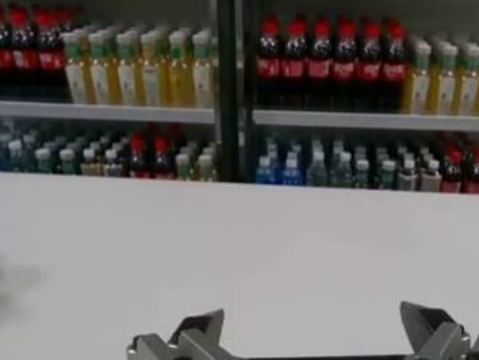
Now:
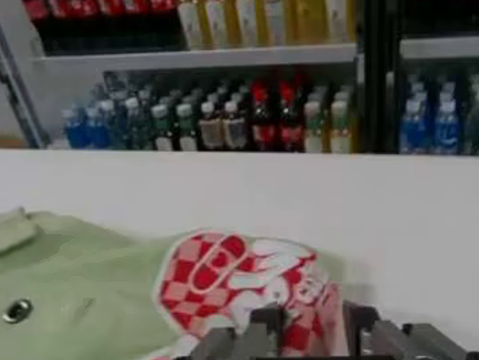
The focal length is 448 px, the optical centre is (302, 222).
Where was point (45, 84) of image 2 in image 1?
out of view
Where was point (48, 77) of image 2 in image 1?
out of view
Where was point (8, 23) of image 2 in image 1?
out of view
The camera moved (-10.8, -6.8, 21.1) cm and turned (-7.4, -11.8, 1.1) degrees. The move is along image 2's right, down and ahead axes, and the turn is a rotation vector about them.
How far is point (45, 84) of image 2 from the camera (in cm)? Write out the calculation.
In image 1: out of view, so can't triangulate
Depth by eye ≈ 121.6 cm
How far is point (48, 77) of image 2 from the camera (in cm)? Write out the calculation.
In image 1: out of view, so can't triangulate
Depth by eye ≈ 122.0 cm
